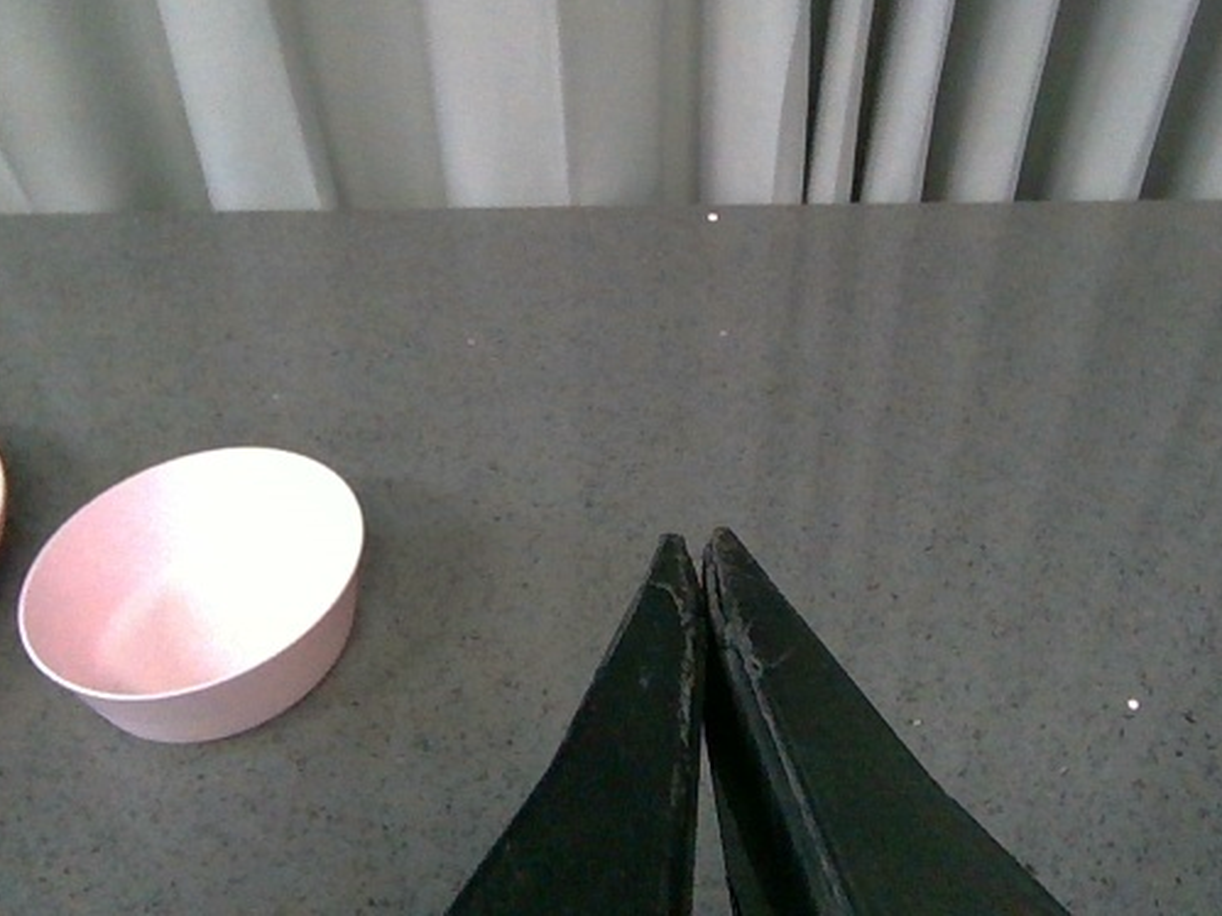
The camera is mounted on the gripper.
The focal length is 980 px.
Turning the picture 90 degrees anticlockwise into portrait, which half would hold the bowl at column 187, row 603, the bottom or top? Answer: bottom
If something struck the bowl at column 187, row 603 on its left as seen in the photo, would the bowl at column 187, row 603 move toward the middle or the edge of the frame? Answer: the middle
